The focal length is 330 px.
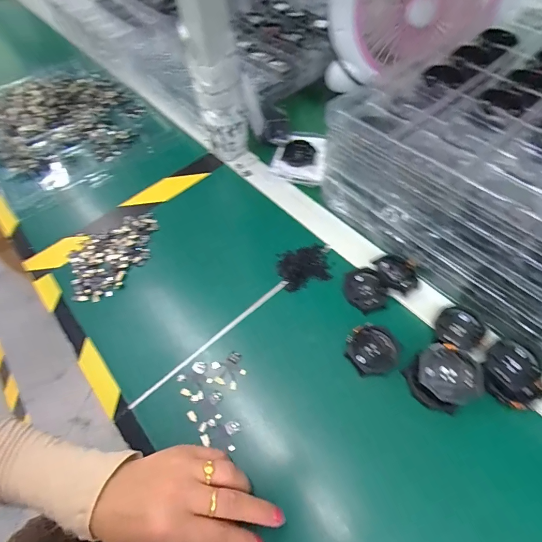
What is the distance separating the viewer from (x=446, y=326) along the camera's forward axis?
351 millimetres

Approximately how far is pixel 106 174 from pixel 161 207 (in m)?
0.12

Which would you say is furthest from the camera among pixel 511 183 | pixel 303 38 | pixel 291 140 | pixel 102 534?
pixel 303 38

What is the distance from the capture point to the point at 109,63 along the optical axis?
0.69 metres

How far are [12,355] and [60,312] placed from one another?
3.787 feet

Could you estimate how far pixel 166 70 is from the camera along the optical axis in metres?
0.62

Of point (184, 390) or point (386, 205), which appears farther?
point (386, 205)

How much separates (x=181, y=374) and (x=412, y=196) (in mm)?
298

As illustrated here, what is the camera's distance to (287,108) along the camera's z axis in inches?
24.37

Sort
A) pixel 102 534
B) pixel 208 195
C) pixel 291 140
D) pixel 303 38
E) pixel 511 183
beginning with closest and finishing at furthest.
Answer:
pixel 102 534 < pixel 511 183 < pixel 208 195 < pixel 291 140 < pixel 303 38

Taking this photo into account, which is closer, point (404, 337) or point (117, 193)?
point (404, 337)

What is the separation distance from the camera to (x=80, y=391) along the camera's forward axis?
4.026 feet

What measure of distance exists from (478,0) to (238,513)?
2.240 ft

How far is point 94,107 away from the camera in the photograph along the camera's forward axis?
23.57 inches

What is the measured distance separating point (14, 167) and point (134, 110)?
0.21 meters

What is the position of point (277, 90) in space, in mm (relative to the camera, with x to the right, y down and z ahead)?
(12, -310, 576)

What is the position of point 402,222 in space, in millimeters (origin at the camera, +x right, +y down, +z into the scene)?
(147, -54, 374)

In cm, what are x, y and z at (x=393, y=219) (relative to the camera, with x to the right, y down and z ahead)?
(13.8, -5.9, 37.6)

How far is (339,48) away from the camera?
0.56 m

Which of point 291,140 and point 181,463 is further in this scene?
point 291,140

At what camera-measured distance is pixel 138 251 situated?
16.86 inches

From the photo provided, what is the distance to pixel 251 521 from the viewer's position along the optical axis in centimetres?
24.7

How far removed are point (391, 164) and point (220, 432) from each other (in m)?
0.31
